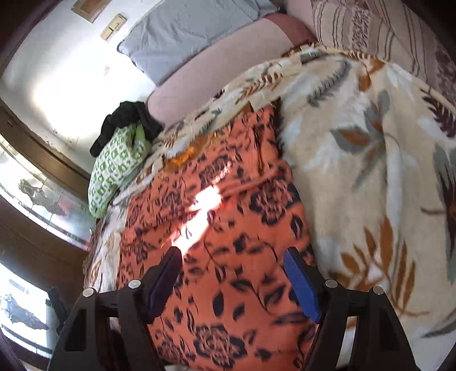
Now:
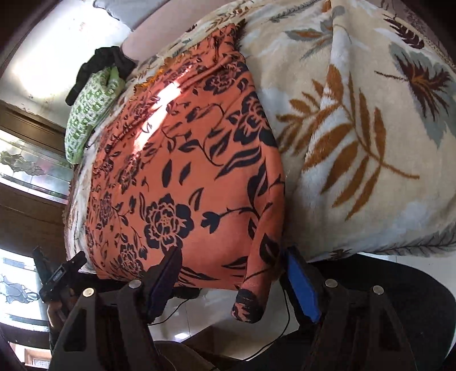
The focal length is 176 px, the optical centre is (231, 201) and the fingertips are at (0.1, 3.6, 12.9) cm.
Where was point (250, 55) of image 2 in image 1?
[296, 165]
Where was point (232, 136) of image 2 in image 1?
[287, 292]
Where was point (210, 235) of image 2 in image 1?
[262, 363]
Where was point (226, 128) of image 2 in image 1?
[280, 278]
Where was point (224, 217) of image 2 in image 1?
[275, 354]
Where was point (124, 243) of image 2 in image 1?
[167, 340]
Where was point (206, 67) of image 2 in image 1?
[251, 178]
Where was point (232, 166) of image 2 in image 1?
[286, 322]
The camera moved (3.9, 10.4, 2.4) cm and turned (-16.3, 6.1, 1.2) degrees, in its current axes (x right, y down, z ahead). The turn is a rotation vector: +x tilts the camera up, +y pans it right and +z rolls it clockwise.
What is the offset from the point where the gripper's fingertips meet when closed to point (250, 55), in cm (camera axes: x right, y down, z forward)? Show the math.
Match in image 1: (296, 165)
Lens distortion: too large to triangulate
Estimated depth ≈ 19.8 cm
Right of the camera ≈ 2.8 cm
Down from the camera ≈ -22.2 cm
Offset = (right, down, depth) - fingertips = (2.8, -22.2, 19.8) - (0.1, 3.6, 12.9) = (2.7, -25.8, 6.9) cm
Is that point where the fingertips would close? no
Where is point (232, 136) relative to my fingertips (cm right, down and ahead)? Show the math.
Match in image 1: (287, 292)
Lens distortion: too large to triangulate
Estimated depth ≈ 15.6 cm
Right of the camera ≈ 0.1 cm
Down from the camera ≈ -6.0 cm
Offset = (right, down, depth) - fingertips = (0.1, -6.0, 15.6) - (0.1, 3.6, 12.9) = (0.0, -9.6, 2.7) cm
Is that point where the fingertips would close? no
